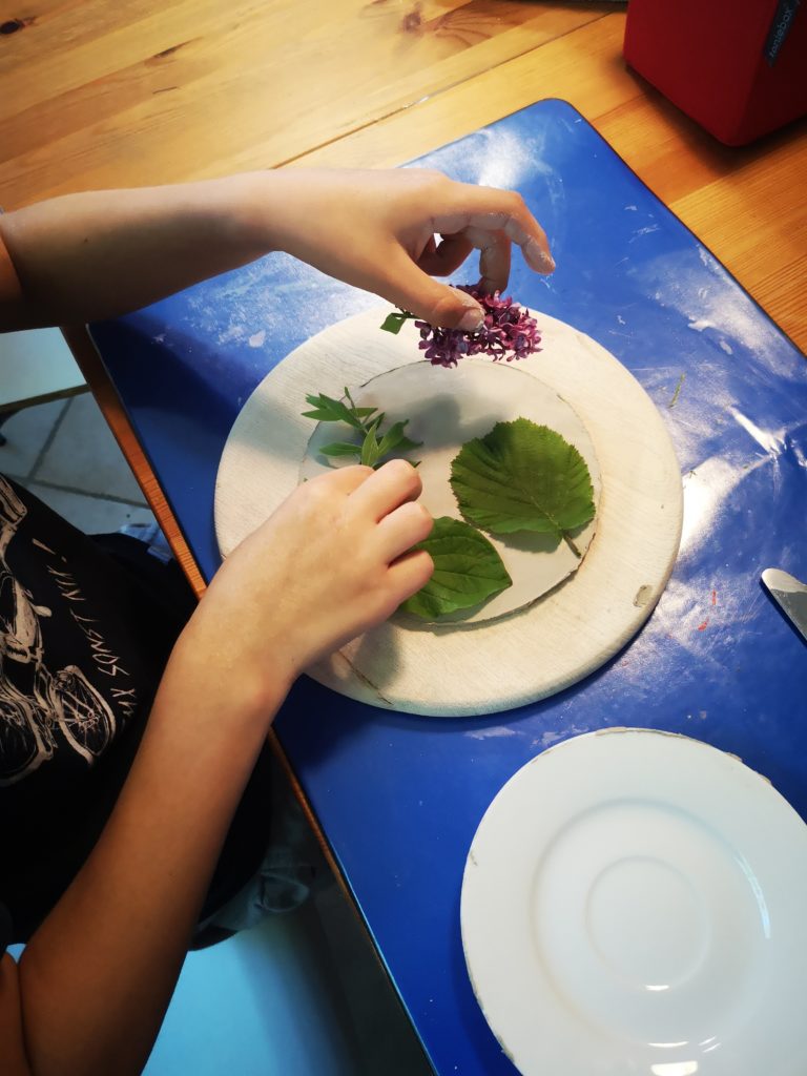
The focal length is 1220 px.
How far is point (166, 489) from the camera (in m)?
0.663
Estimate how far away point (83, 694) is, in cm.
60.3
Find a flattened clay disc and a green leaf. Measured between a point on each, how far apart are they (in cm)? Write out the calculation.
Flattened clay disc: pixel (538, 624), depth ≈ 59.4 cm
Green leaf: pixel (523, 481), depth ≈ 61.7 cm
Gap across the image ≈ 7.1 cm
Depth gap = 61.7 − 59.4 = 2.3 cm
Straight-line distance = √(gap across the image² + depth gap²) = √(7.1² + 2.3²) = 7.5 cm
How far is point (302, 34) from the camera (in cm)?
83.3
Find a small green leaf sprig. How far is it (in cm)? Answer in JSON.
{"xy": [363, 428], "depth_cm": 64.5}
